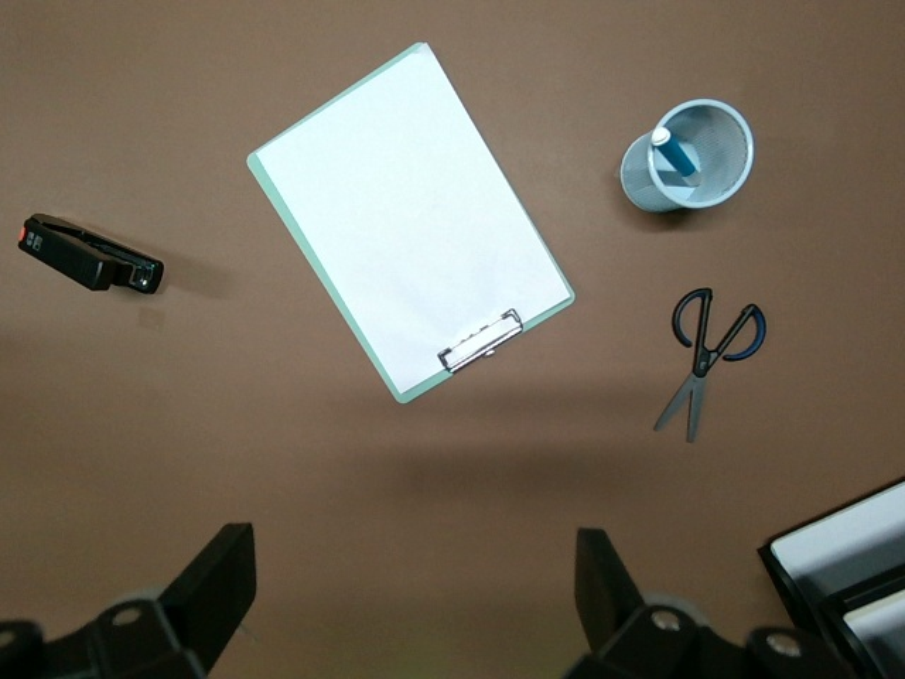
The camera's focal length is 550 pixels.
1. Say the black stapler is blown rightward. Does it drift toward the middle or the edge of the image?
the middle
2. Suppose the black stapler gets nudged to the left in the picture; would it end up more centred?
no
